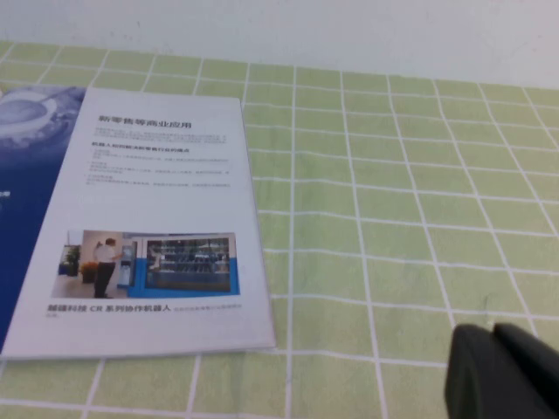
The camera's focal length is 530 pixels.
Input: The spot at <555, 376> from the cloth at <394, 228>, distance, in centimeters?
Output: 30.0 cm
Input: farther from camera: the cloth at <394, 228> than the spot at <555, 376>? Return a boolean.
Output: True
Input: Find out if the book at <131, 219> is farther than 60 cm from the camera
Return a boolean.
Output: False
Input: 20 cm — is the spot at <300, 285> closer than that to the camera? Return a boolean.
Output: False
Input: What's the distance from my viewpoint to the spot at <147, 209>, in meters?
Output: 0.373 m
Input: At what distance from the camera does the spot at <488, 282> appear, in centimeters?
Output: 35.6 cm
